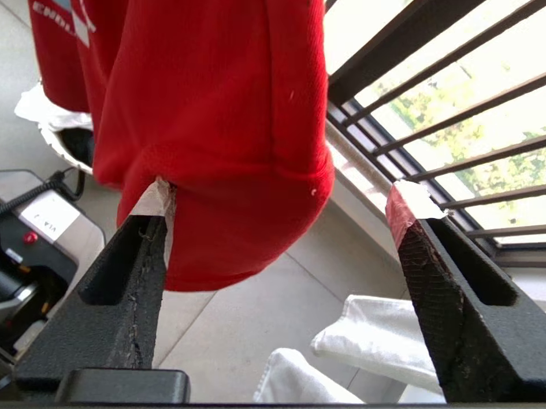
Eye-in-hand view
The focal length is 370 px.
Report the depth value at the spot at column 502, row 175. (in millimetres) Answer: It's about 915 millimetres away.
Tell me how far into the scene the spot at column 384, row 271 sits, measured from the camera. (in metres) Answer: The camera is 1.353 metres from the spot at column 384, row 271.
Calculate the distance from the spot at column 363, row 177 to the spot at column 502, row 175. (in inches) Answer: Best guess: 13.6 inches.
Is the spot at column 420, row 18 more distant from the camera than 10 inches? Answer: Yes.
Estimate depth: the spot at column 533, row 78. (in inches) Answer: About 27.3 inches from the camera.
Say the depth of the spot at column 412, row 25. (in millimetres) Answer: Close to 754 millimetres.
